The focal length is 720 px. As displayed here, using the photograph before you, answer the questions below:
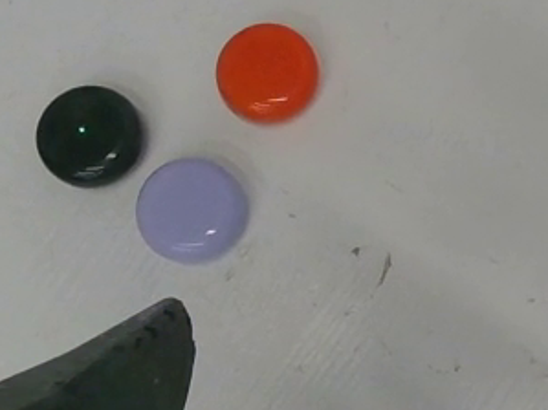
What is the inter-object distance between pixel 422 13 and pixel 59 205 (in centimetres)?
20.3

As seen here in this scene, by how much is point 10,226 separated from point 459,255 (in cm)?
21.5

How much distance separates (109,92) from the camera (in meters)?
0.36

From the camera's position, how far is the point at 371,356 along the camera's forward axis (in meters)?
0.33

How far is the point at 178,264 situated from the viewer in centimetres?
34.9

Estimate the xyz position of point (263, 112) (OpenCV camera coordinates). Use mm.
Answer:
(-4, -44, 346)

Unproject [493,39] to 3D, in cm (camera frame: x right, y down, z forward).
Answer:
(11.2, -8.5, 35.3)

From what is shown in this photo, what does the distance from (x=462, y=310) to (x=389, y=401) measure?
0.178ft

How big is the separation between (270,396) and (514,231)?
13.8 cm

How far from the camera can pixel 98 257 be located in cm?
35.5

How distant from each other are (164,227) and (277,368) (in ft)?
0.27

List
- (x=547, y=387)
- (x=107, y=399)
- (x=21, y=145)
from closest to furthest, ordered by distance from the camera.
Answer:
(x=107, y=399) < (x=547, y=387) < (x=21, y=145)

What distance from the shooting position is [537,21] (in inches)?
13.86

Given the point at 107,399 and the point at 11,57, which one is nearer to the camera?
the point at 107,399

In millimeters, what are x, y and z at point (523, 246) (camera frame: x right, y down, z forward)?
(119, 20, 328)

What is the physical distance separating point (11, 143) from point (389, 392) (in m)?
0.22

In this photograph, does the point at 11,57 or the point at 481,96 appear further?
the point at 11,57

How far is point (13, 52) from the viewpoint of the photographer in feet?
1.27

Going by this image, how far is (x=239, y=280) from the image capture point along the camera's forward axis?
343mm

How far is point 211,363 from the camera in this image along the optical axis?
1.103 feet

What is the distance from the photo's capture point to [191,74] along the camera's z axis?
370 millimetres

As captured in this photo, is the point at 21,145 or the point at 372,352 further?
the point at 21,145

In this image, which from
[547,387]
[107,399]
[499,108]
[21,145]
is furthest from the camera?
[21,145]
